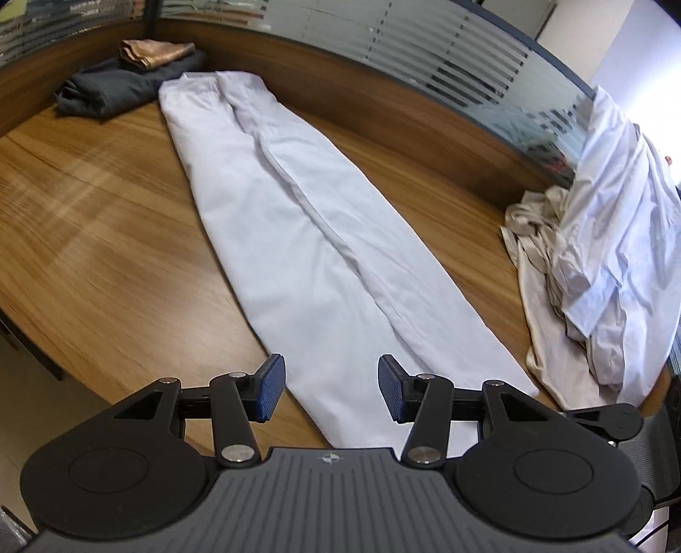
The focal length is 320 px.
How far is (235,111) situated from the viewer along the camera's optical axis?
441 mm

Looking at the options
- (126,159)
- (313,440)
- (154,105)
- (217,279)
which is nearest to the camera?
(313,440)

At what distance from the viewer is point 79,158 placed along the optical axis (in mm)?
314

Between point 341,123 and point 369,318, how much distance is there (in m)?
0.453

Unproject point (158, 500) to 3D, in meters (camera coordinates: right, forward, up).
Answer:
(-0.031, 0.041, -0.039)

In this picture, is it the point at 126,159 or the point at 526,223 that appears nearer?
the point at 126,159

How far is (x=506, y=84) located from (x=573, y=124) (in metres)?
0.164

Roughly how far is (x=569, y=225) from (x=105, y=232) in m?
0.648

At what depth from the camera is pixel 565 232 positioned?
1.380 feet

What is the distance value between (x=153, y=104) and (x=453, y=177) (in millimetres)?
606

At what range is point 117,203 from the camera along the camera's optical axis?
294mm

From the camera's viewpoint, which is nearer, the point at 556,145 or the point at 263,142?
the point at 263,142

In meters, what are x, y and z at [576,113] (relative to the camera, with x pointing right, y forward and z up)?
(0.477, 0.419, 0.338)

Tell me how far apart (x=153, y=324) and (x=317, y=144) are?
1.122 feet

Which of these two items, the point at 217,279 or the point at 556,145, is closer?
the point at 217,279

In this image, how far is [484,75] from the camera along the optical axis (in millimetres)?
444

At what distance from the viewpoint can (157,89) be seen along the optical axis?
1.414ft

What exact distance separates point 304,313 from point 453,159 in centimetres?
48.4

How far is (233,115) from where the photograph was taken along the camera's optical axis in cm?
43.6

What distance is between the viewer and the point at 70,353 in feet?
0.623

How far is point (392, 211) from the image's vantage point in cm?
41.7

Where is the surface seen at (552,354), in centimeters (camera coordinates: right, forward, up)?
(31.3, 37.1, -9.9)

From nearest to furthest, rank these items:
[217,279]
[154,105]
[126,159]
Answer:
[217,279], [126,159], [154,105]
